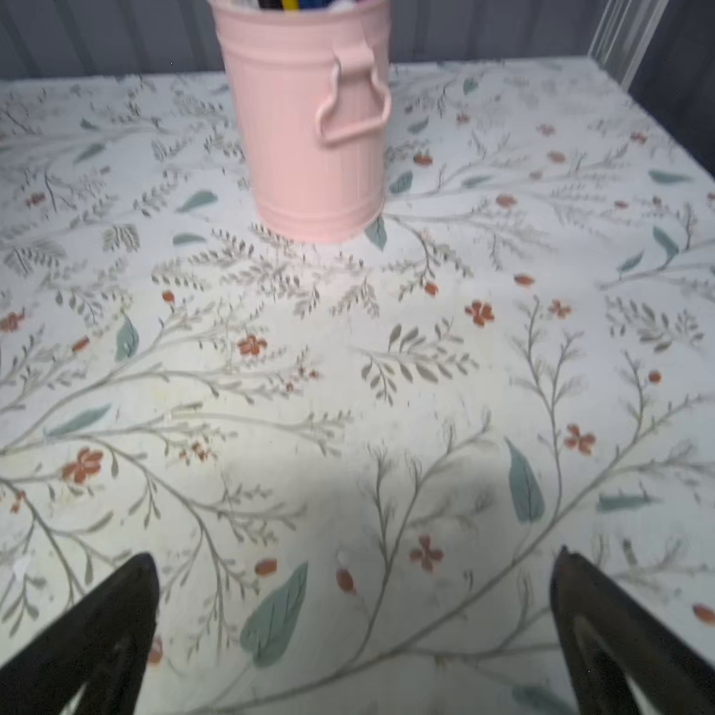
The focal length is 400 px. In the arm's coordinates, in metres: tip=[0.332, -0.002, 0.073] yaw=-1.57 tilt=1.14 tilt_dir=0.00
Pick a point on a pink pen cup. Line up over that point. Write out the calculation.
Pink pen cup: at (314, 124)
Going straight down, the gripper lands at: (361, 621)
Gap right in the image ~ -0.026 m
Gap up in the image ~ 0.183 m
Image right, in the arm's axes = (cos(yaw), sin(yaw)) = (cos(-1.57), sin(-1.57)) = (0.001, -1.000)
Image up, in the arm's axes = (-sin(yaw), cos(yaw)) = (1.000, 0.001)
Move = gap right * image right + gap up * image up = -0.026 * (0.001, -1.000) + 0.183 * (1.000, 0.001) = (0.183, 0.026) m
New position = tip + move = (0.332, -0.002) + (0.183, 0.026) = (0.515, 0.024) m
Distance to move = sqrt(0.183**2 + 0.026**2) = 0.185 m
Lined up already (within 0.02 m)? 0.185 >= 0.02, so no
